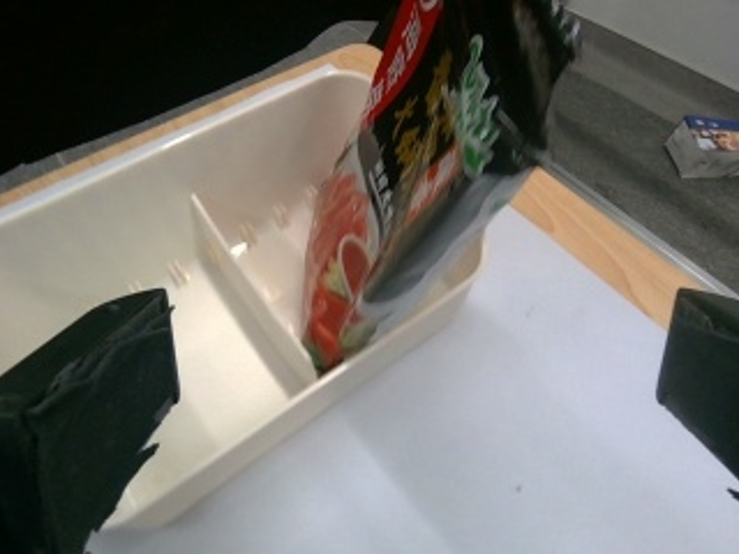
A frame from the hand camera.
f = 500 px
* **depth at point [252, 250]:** 32.9 cm
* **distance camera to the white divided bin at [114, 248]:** 27.4 cm
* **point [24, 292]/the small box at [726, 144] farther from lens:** The small box at [726, 144]
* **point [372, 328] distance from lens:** 21.0 cm
